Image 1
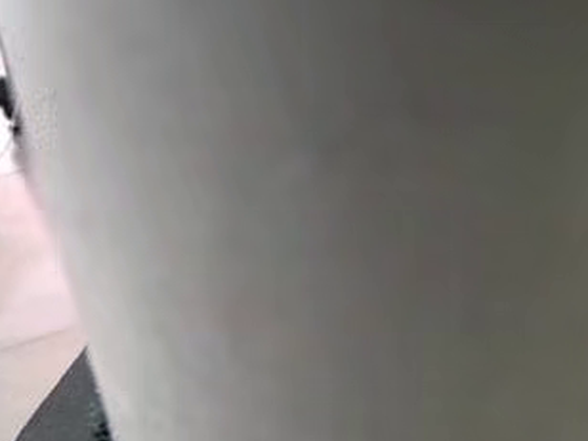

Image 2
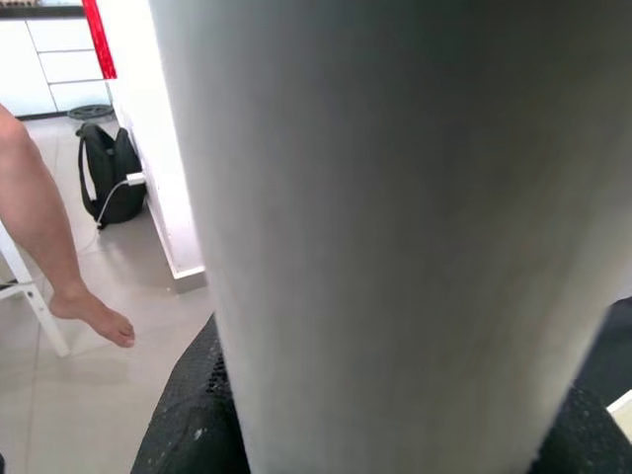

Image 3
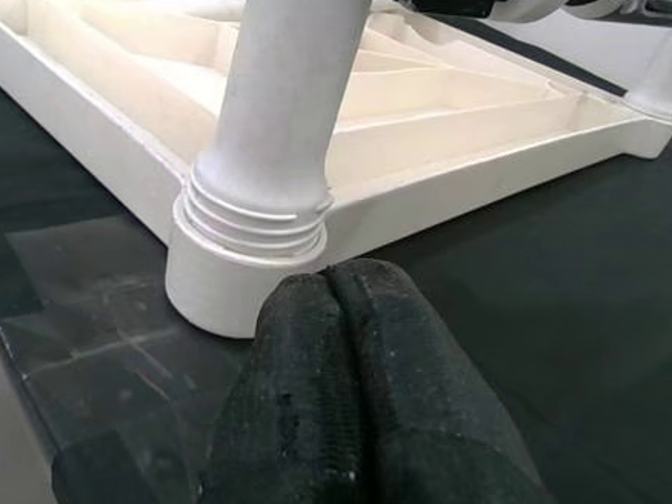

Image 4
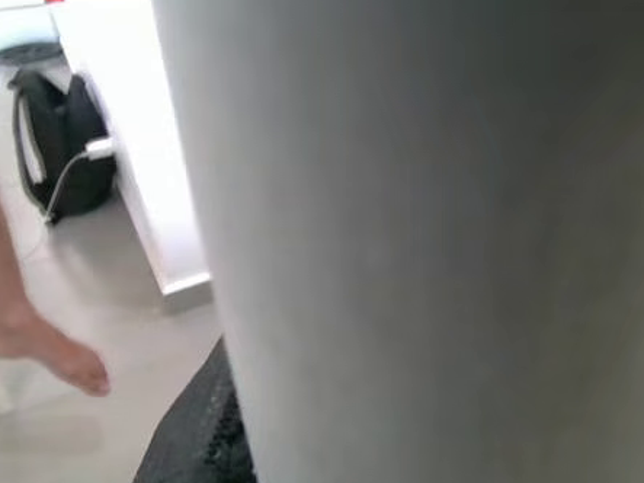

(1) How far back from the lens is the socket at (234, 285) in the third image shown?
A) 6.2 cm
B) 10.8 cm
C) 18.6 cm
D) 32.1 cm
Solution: C)
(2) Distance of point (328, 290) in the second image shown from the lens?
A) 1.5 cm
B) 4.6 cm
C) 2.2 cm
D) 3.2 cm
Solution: B)
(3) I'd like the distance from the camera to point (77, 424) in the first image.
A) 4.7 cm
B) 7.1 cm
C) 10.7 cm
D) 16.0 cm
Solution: B)
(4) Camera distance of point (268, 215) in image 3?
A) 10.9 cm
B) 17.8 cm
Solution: B)
